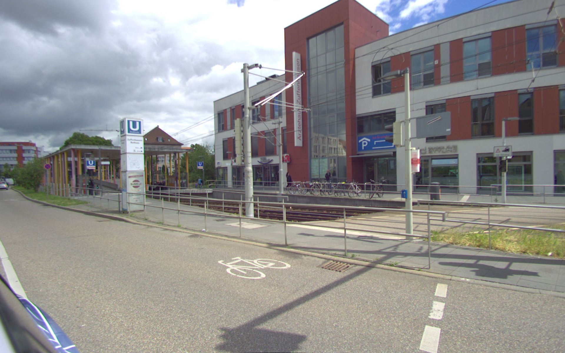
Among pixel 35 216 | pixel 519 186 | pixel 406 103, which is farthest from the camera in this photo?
pixel 519 186

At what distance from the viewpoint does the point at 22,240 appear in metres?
7.84

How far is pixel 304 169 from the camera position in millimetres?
28900

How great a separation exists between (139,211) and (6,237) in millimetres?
4802

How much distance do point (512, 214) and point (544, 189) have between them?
10.5 m

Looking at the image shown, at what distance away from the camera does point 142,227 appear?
9817 millimetres

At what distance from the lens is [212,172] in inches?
2386

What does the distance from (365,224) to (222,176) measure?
42861 millimetres

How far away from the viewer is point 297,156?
2955cm

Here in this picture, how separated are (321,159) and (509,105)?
14.2 meters

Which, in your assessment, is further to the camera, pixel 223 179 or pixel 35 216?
pixel 223 179

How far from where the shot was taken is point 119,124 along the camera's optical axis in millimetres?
12928

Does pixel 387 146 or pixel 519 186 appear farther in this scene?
pixel 387 146

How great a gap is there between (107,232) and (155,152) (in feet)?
96.5

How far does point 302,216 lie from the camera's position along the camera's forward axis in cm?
1386

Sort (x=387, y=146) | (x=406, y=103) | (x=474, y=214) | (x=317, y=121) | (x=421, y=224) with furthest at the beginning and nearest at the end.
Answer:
(x=317, y=121) → (x=387, y=146) → (x=474, y=214) → (x=421, y=224) → (x=406, y=103)

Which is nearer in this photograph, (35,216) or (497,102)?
(35,216)

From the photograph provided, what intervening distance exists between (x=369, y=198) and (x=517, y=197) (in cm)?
872

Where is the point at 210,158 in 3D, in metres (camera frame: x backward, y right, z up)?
(-62.64, -14.38, 3.50)

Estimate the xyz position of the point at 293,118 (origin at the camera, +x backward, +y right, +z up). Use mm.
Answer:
(-29768, 1553, 5647)

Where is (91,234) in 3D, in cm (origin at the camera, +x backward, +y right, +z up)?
(-858, -545, -169)

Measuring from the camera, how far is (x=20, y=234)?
8.77 metres

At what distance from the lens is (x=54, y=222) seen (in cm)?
1164
